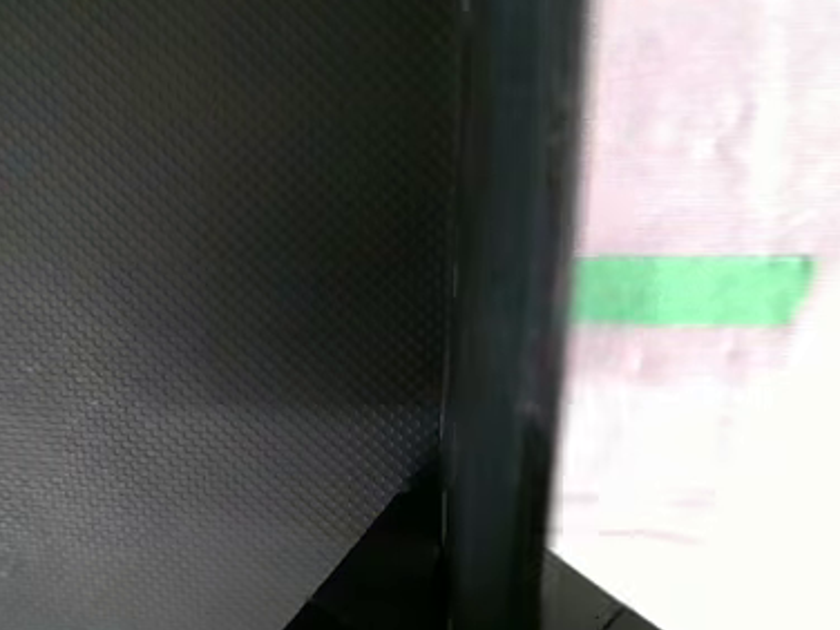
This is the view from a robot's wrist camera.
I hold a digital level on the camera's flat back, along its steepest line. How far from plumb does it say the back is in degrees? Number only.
81

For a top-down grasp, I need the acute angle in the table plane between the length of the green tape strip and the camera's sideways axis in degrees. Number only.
0

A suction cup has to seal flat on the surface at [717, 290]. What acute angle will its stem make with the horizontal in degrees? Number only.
90

